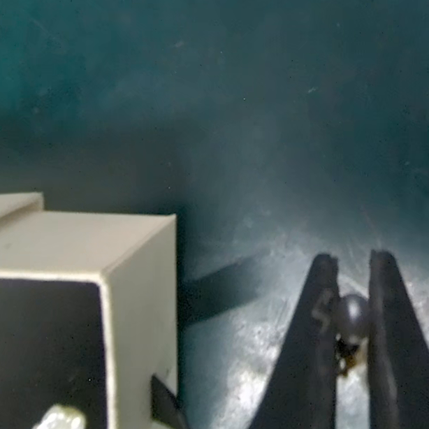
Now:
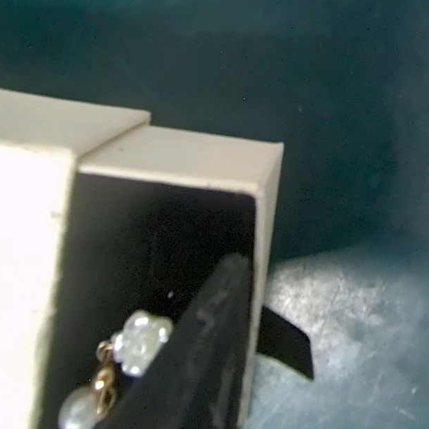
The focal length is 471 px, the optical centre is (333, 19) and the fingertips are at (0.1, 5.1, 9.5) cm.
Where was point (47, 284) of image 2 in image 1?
out of view
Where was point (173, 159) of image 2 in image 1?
[46, 250]
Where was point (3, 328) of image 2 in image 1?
out of view
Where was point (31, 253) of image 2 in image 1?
out of view
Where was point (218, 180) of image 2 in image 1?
[66, 273]
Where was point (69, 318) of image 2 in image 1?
out of view
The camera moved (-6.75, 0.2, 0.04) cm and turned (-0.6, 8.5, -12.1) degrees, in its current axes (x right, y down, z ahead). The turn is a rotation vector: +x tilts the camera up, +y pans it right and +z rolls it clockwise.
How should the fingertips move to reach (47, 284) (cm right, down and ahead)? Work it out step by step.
Match in image 1: out of view, so can't triangulate
Depth ~ 9.1 cm
Right of the camera ~ -5.6 cm
Down from the camera ~ 4.8 cm
Offset = (right, down, depth) - fingertips = (-5.6, 4.8, 9.1) - (0.1, 5.1, 9.5) = (-5.7, -0.3, -0.4) cm
Would the fingertips close on that exact spot? no
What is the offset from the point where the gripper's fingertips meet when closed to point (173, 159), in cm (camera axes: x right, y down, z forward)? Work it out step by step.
Match in image 1: (46, 250)
Lens distortion: small
With the camera's turn undone = (46, 250) rotated by (0.6, -8.5, 12.1) degrees = (-107, 191)
Disparity in x = -107 - 173 = -280 px
Pixels from centre = -107 - 333 = -440 px
Depth = (focal length * move right - pixels from centre * move ahead) / disparity = (471 * (-6.75) - (-440) * 0.04) / (-280) = (-3179.25 - (-17.6)) / (-280) = -3161.65 / (-280) = 11.3 cm
Right of the camera ~ -3.9 cm
Down from the camera ~ 3.1 cm
Offset = (right, down, depth) - fingertips = (-3.9, 3.1, 11.3) - (0.1, 5.1, 9.5) = (-4.0, -2.0, 1.8) cm
Would the fingertips close on that exact spot? no
